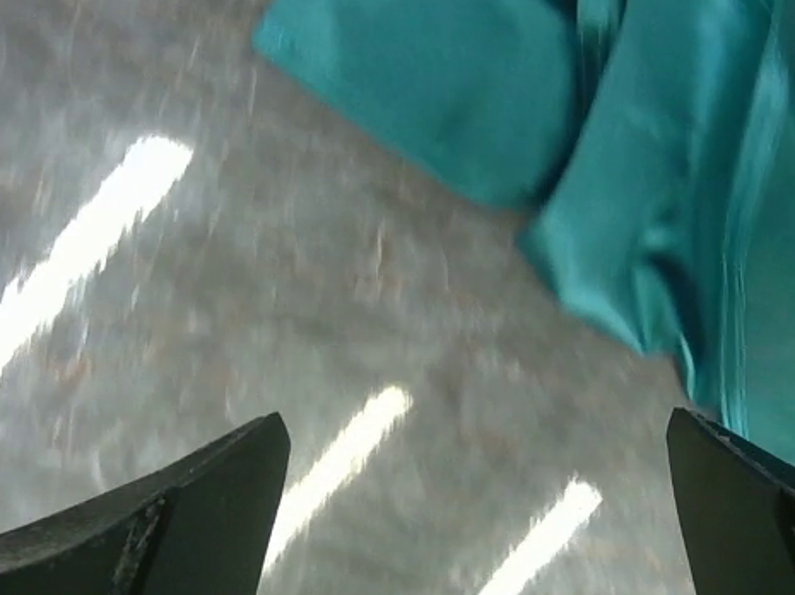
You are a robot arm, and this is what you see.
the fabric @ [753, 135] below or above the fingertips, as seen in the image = Above.
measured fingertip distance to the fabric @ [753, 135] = 12 cm.
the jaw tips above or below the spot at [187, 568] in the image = Above.
